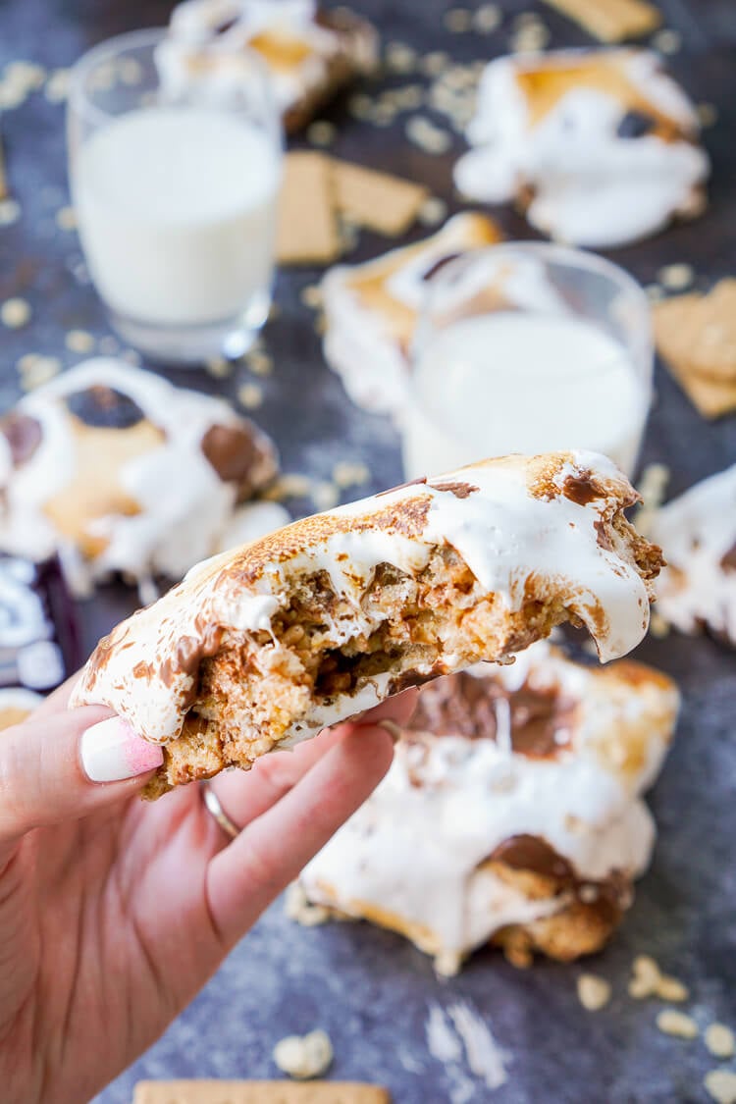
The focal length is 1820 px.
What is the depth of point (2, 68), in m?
0.679
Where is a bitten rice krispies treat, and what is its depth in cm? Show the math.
Location: (373, 607)
Endpoints: (78, 705), (624, 519)
Size in the image = √((624 - 78)² + (705 - 519)²) = 577 px
True size ≈ 10.2 cm
Distance = focal length × true size / size in the image = 1820 × 10.2 / 577 = 32.2 cm
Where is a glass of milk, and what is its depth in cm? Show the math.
Location: (177, 199)
Endpoints: (147, 33), (206, 358)
Size in the image = √((206 - 147)² + (358 - 33)²) = 330 px
True size ≈ 9.7 cm
Distance = focal length × true size / size in the image = 1820 × 9.7 / 330 = 53.5 cm
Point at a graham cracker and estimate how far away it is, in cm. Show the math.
Location: (307, 212)
Endpoints: (307, 151), (308, 264)
Size in the image = √((308 - 307)² + (264 - 151)²) = 113 px
True size ≈ 3.8 cm
Distance = focal length × true size / size in the image = 1820 × 3.8 / 113 = 61.2 cm
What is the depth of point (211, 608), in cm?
31.8
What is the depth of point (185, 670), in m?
0.319
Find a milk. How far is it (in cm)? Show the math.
Location: (520, 394)
Endpoints: (411, 402), (641, 385)
Size in the image = √((641 - 411)² + (402 - 385)²) = 231 px
True size ≈ 6.0 cm
Distance = focal length × true size / size in the image = 1820 × 6.0 / 231 = 47.3 cm
